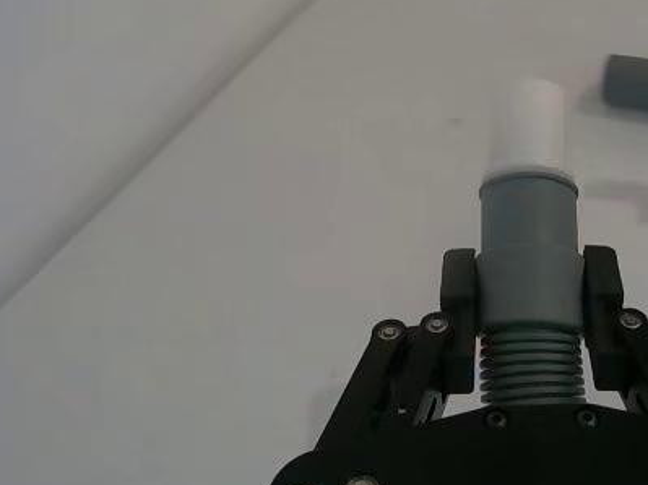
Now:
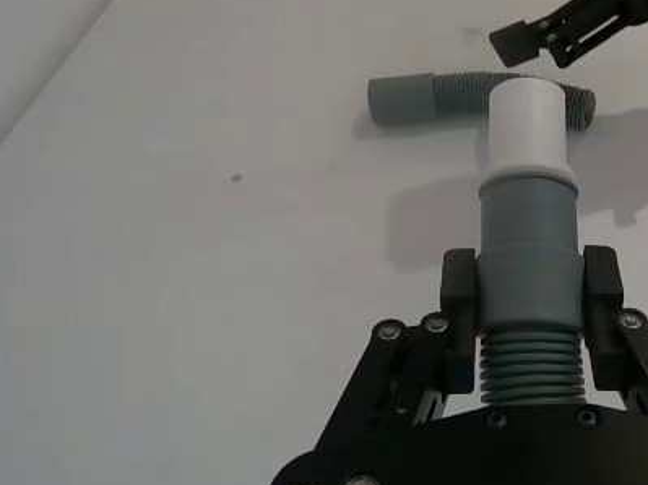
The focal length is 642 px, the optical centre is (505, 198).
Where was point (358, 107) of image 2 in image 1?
[588, 80]
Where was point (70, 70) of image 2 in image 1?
out of view
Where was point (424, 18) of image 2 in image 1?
out of view
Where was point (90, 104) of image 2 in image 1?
[349, 28]
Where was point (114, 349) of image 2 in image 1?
[320, 260]
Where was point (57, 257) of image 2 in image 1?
[294, 163]
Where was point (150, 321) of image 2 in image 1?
[354, 244]
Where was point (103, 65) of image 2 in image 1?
out of view
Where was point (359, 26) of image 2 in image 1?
out of view
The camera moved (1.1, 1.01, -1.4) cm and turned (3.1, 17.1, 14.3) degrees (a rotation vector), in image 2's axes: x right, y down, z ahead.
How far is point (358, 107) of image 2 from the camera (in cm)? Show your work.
Match in image 1: (588, 80)
Lens distortion: small
With the camera's turn undone = (588, 80) rotated by (-3.1, -17.1, -14.3) degrees = (369, 121)
Shift in y = 121 - 107 = 14 px
Pixels from centre = 121 - 198 = -77 px
Depth = (focal length * move down - pixels from centre * move ahead) / shift = (642 * 1.01 - (-77) * (-1.4)) / 14 = (648.42 - 107.8) / 14 = 540.62 / 14 = 38.6 cm
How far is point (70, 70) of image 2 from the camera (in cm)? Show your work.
Match in image 1: out of view, so can't triangulate
Depth by eye ~ 39.0 cm
